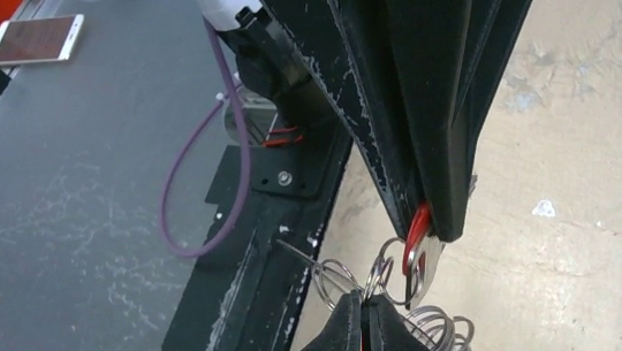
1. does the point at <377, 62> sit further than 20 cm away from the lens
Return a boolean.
False
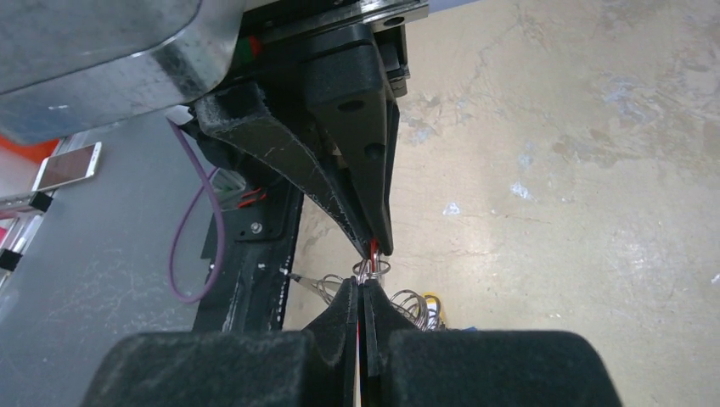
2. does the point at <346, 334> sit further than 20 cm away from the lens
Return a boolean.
False
